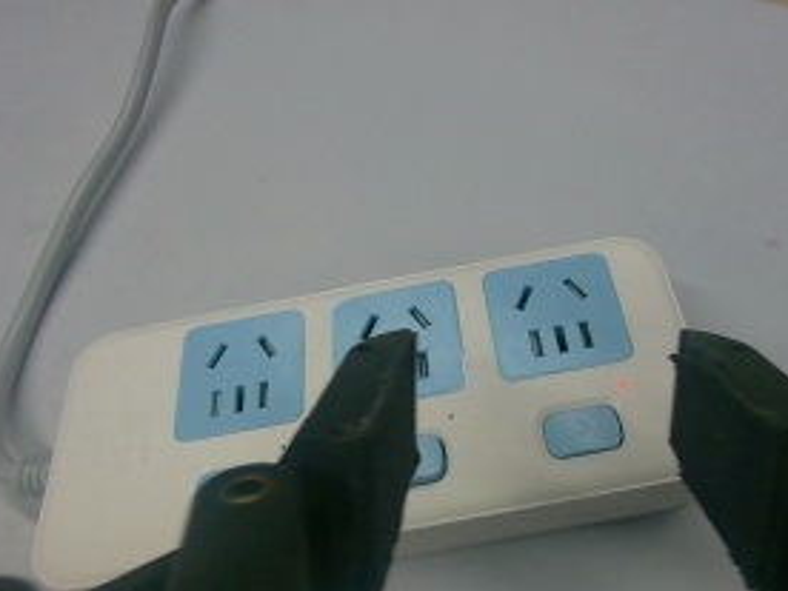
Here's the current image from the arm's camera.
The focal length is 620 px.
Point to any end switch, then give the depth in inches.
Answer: (578, 429), 5.7 inches
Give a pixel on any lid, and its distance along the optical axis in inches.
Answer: I can't find the lid in this picture.
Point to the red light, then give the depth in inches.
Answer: (626, 386), 5.9 inches
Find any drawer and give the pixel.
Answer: I don't see any drawer in this image.
